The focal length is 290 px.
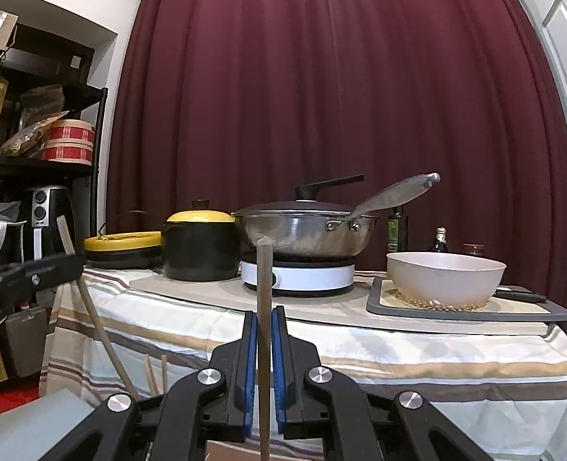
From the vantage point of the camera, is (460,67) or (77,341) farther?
(460,67)

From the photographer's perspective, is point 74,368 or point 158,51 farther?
point 158,51

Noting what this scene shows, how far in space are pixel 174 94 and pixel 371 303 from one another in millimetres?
1126

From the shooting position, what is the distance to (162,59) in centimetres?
106.6

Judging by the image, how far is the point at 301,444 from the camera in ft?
1.246

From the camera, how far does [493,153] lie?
715mm

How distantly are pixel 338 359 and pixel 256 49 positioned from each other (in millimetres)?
1079

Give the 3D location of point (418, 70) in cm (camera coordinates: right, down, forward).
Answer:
(45.4, -53.4, 78.1)

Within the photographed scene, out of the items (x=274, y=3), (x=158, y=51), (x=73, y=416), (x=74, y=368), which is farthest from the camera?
(x=158, y=51)

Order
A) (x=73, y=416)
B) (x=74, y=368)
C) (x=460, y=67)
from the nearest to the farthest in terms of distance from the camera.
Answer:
(x=73, y=416) < (x=74, y=368) < (x=460, y=67)

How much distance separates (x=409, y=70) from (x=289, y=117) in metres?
0.454

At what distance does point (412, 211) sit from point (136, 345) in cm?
82.6

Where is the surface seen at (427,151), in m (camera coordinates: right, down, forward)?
(0.451, -0.250, 0.808)

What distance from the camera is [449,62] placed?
728 mm

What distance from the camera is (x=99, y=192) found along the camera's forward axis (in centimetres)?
102.3

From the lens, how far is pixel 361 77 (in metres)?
0.840

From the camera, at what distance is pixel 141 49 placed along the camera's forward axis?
106.1cm

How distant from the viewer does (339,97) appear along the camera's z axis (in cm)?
86.6

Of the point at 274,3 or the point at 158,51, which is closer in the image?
the point at 274,3

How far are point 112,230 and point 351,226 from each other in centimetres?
104.7

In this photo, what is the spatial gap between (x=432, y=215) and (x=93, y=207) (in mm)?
1219

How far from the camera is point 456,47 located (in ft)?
2.316

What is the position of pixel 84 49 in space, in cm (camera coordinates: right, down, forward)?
(-100.3, -97.5, 101.9)
